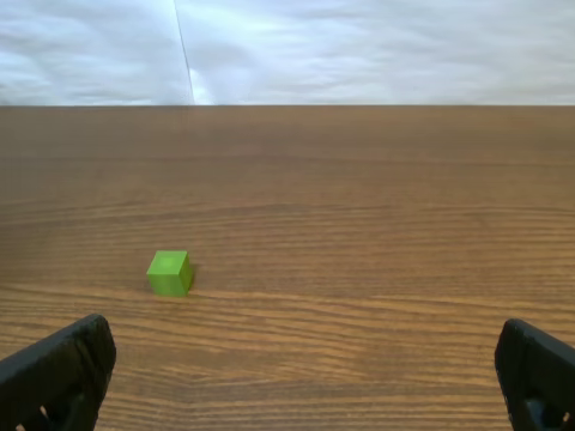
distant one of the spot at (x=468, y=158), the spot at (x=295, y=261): the spot at (x=468, y=158)
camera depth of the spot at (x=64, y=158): 53.1 cm
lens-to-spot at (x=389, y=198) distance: 42.2 cm
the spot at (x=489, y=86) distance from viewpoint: 58.9 cm
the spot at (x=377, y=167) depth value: 47.5 cm
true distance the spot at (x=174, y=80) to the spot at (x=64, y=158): 20.9 cm
